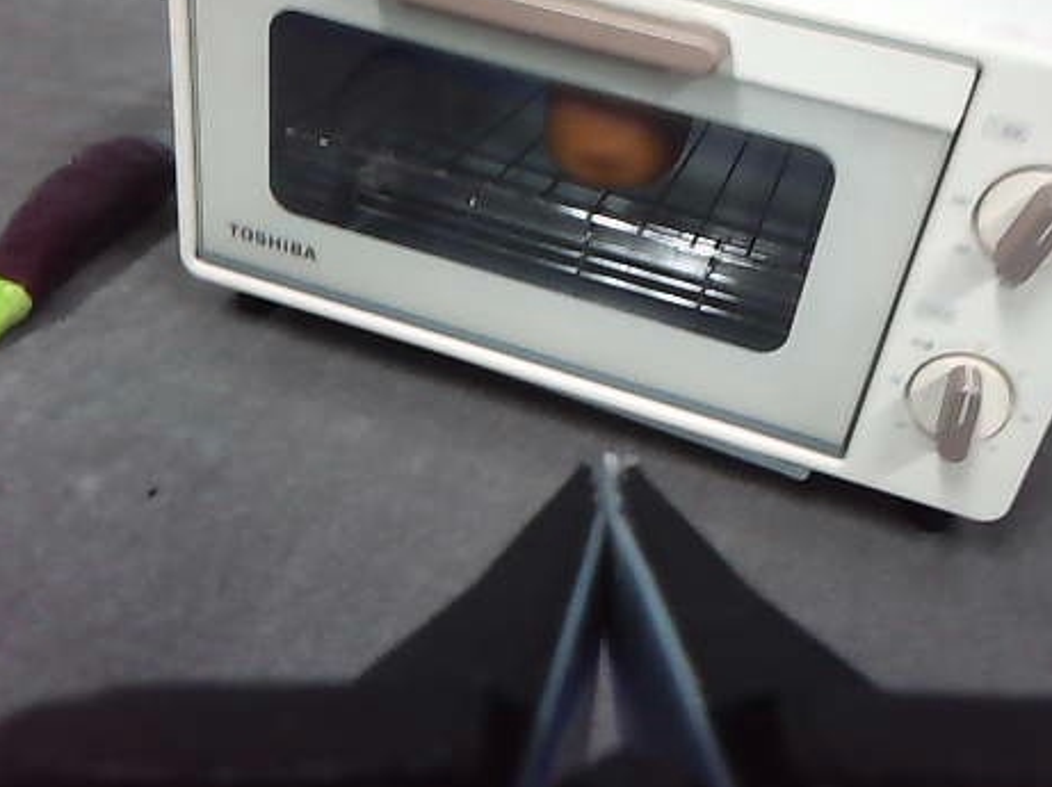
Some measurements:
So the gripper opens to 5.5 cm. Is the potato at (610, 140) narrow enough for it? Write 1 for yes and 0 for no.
1

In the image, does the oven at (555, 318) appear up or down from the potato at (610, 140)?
down

